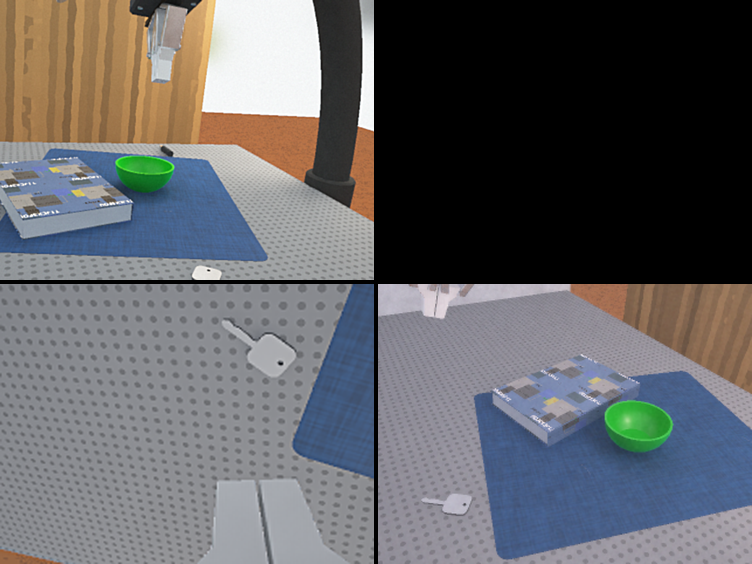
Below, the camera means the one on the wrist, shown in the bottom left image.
Input: Tell me the distance between the camera and the key at (264, 350).
Output: 28.8cm
Input: which one closer to camera, the point at (83, 414) or the point at (256, 357)?
Output: the point at (256, 357)
Input: Who is nearer to the camera, the point at (319, 297) or the point at (31, 491)?
Output: the point at (319, 297)
Input: Estimate the camera's range to the point at (258, 380).
Output: 30.7cm
Input: Find the distance between the point at (319, 297) and the point at (256, 357).
Output: 5.9cm
Input: 10cm: is the point at (326, 383) farther than that from the camera? Yes or no?
Output: yes
Input: How far away does the point at (238, 393) sit from the point where this was shot?
Output: 31.9cm
